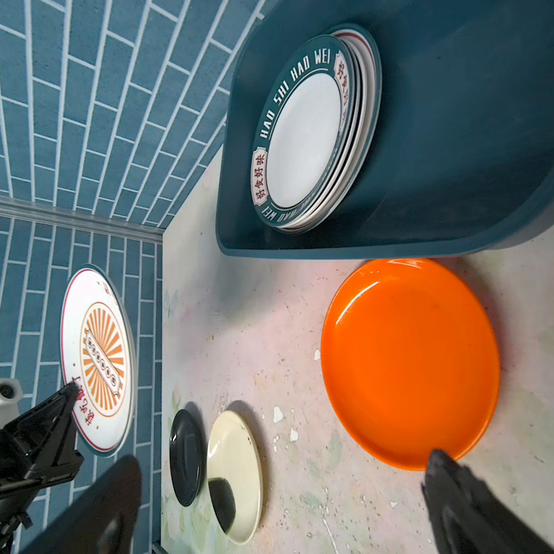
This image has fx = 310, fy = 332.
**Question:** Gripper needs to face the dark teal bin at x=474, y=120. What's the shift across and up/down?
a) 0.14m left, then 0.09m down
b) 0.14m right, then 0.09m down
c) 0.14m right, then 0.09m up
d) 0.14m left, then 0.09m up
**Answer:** c) 0.14m right, then 0.09m up

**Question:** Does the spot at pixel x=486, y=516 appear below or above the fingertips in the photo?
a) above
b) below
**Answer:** b) below

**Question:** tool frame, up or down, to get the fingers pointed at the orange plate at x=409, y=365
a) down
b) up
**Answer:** a) down

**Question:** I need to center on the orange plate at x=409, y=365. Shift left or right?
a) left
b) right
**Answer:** b) right

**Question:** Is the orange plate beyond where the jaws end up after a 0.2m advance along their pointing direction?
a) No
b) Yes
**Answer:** a) No

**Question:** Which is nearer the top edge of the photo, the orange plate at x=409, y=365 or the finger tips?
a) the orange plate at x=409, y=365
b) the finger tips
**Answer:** a) the orange plate at x=409, y=365

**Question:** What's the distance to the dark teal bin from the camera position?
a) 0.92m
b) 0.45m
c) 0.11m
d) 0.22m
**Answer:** d) 0.22m

